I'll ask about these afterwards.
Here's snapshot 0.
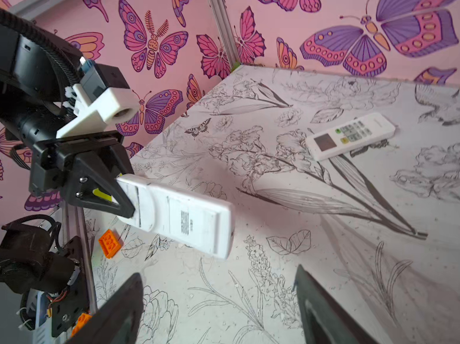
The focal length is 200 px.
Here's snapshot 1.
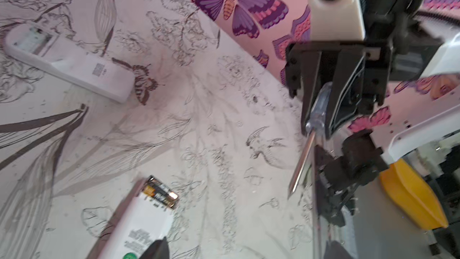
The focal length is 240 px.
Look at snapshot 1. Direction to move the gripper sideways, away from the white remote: right.
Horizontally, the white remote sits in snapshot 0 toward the right.
